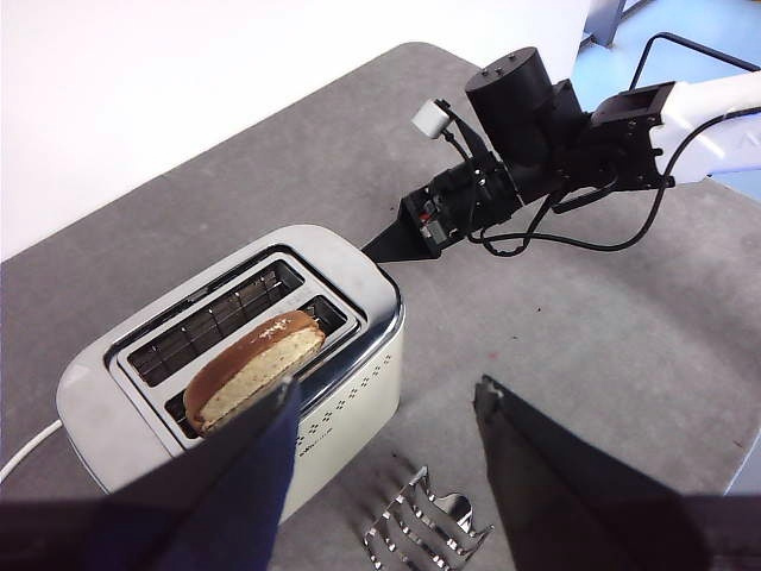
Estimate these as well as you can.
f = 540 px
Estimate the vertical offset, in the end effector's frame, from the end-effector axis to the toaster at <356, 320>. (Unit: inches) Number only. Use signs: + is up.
-4.0
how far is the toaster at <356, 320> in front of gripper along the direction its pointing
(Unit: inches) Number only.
10.6
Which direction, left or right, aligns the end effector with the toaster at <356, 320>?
left
